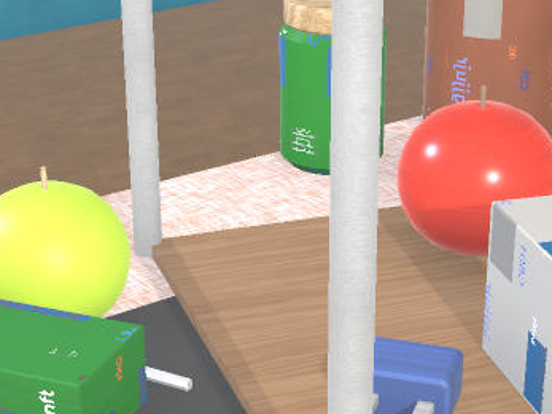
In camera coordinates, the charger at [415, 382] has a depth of 0.540 metres.
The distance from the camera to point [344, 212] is 0.415 metres.
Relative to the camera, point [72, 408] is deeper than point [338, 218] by 0.111 metres.
